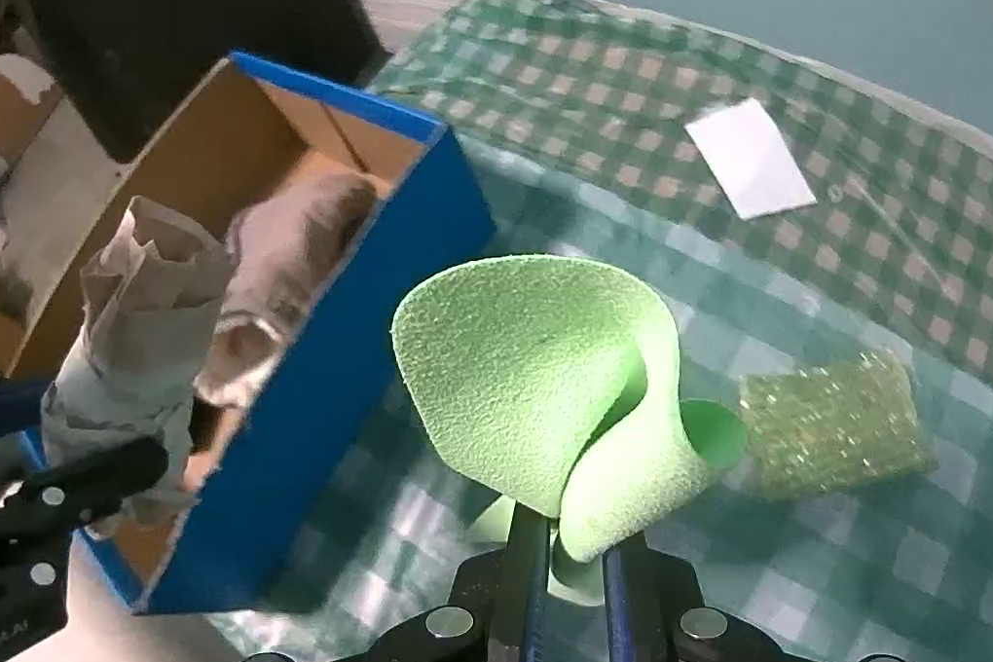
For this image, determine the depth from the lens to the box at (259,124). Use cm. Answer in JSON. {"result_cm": 40.3}
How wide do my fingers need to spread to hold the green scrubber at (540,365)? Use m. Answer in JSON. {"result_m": 0.050}
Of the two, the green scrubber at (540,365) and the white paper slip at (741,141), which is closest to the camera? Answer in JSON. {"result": "green scrubber"}
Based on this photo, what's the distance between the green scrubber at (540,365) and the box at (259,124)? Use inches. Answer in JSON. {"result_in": 16.8}
